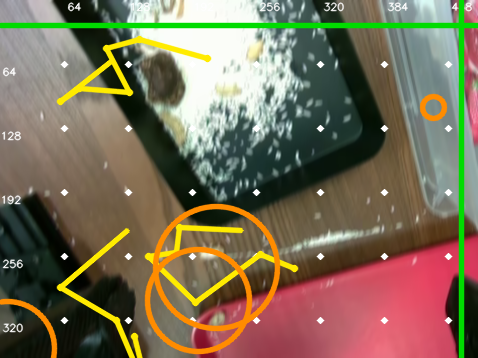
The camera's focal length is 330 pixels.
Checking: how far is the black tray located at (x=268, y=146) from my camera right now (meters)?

About 0.312 m

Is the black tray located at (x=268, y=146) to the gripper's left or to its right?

Left

